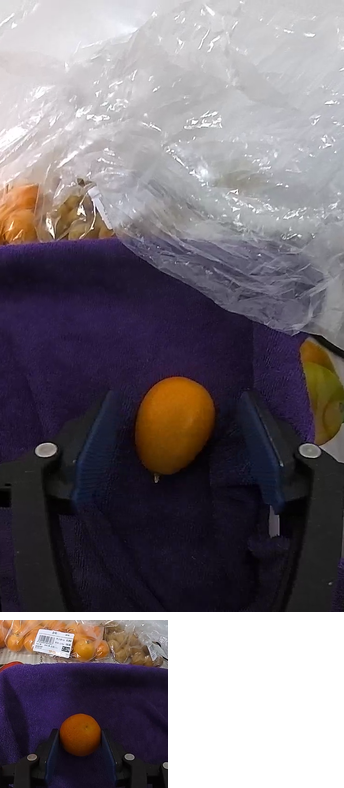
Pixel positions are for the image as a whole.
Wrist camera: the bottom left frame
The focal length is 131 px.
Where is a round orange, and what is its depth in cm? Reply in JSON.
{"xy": [80, 734], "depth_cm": 10.6}
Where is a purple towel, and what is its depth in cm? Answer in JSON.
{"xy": [103, 690], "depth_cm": 16.4}
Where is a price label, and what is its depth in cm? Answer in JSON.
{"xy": [53, 643], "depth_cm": 17.4}
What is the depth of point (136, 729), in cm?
15.2
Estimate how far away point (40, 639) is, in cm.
17.1
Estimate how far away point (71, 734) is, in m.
0.107
